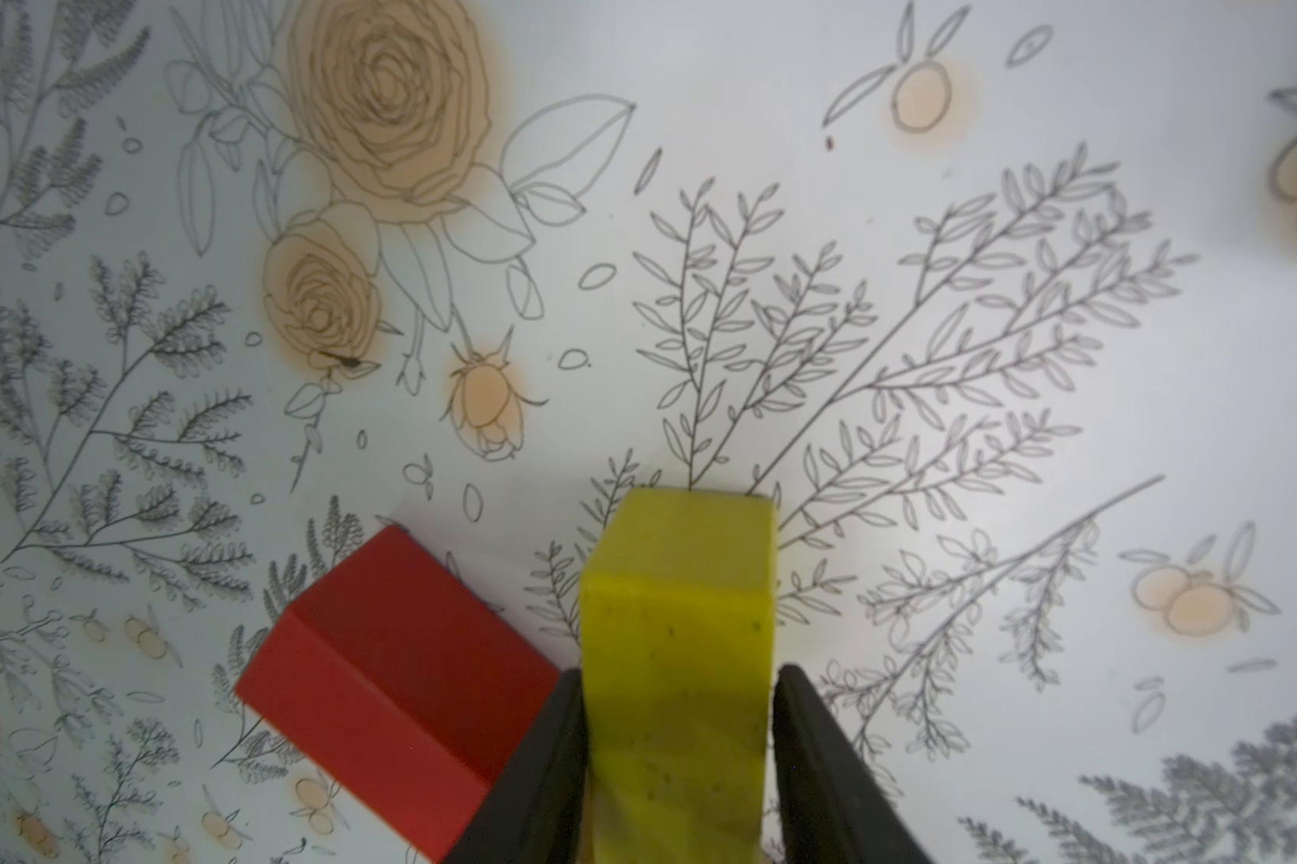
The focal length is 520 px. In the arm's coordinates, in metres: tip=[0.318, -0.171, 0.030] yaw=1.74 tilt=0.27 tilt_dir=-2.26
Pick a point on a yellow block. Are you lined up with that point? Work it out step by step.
Yellow block: at (683, 578)
Where the gripper would land: (674, 691)
Offset right in the picture ≈ 0.003 m
Offset up in the picture ≈ 0.029 m
Picture right, in the arm's axes = (cos(yaw), sin(yaw)) = (cos(1.74), sin(1.74)) = (-0.168, 0.986)
Picture up, in the arm's axes = (-sin(yaw), cos(yaw)) = (-0.986, -0.168)
Move = offset right × picture right + offset up × picture up = 0.003 × (-0.168, 0.986) + 0.029 × (-0.986, -0.168) = (-0.029, -0.002) m
New position = tip + move = (0.318, -0.171) + (-0.029, -0.002) = (0.289, -0.173) m
Distance to move = √((-0.029)² + (-0.002)²) = 0.029 m
Lined up (within 0.02 m)? 0.029 ≥ 0.02, so no
